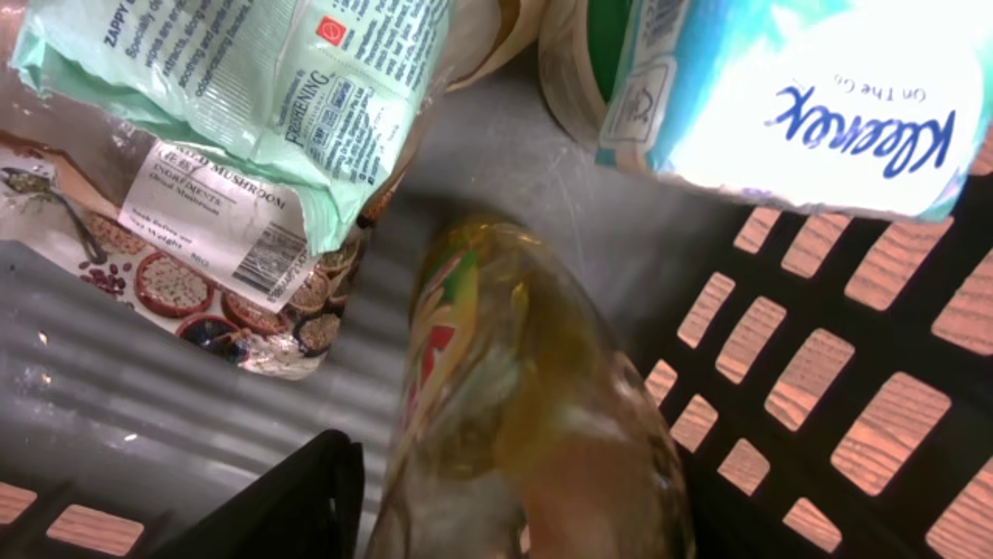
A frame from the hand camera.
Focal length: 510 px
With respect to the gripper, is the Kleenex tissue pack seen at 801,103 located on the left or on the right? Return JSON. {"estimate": "right"}
